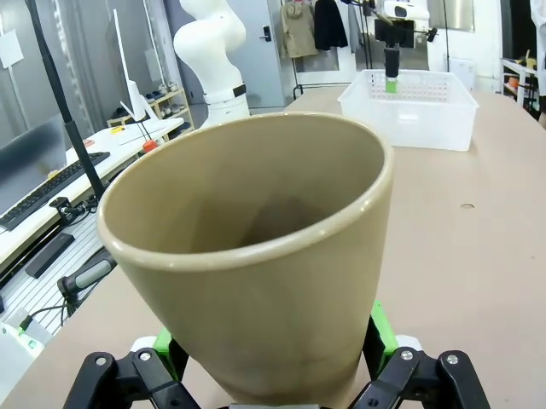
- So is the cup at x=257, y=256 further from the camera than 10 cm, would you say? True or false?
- False.
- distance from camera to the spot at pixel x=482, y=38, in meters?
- 2.586 m.
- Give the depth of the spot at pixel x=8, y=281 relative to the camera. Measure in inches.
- 21.6 in.
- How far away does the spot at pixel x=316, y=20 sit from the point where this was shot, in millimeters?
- 3145 mm.
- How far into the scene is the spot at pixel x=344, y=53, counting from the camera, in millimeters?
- 3371 mm.
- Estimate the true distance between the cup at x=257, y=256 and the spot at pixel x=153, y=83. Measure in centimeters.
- 352.4 cm.
